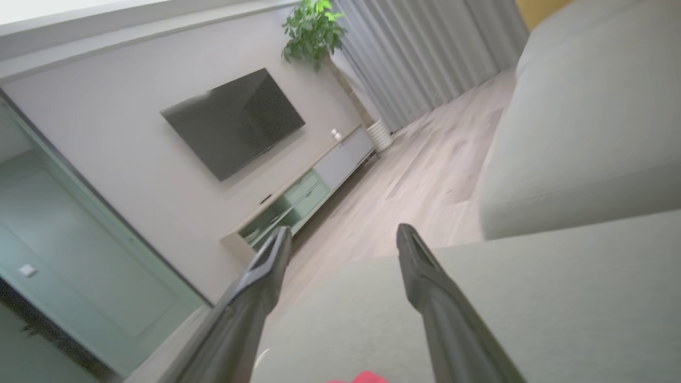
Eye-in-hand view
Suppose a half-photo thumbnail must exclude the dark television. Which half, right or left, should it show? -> right
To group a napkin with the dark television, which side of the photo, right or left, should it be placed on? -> left
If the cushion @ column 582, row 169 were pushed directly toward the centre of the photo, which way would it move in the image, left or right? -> left
